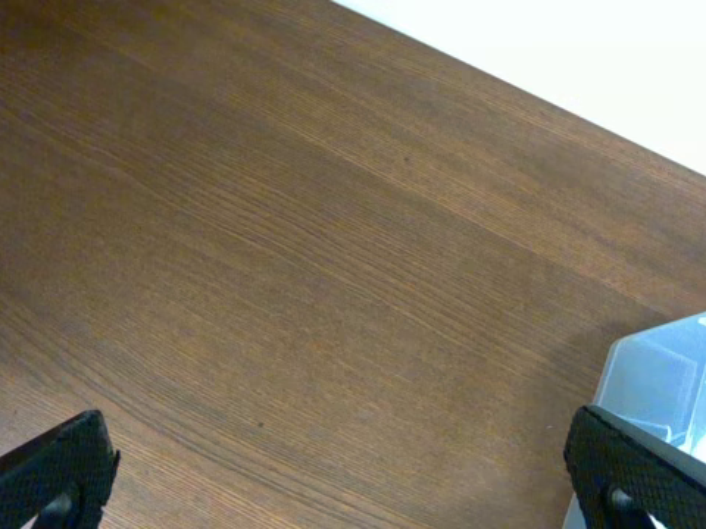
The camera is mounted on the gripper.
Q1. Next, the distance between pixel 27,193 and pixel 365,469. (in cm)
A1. It's about 35.7 cm.

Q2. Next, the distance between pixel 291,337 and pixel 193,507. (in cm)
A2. It's about 14.3 cm.

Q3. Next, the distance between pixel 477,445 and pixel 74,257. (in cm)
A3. It's about 35.7 cm.

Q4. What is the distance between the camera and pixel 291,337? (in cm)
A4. Looks like 38.4 cm.

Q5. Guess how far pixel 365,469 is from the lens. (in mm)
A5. Looks like 365 mm.

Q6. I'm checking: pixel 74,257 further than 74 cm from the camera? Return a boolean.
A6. false

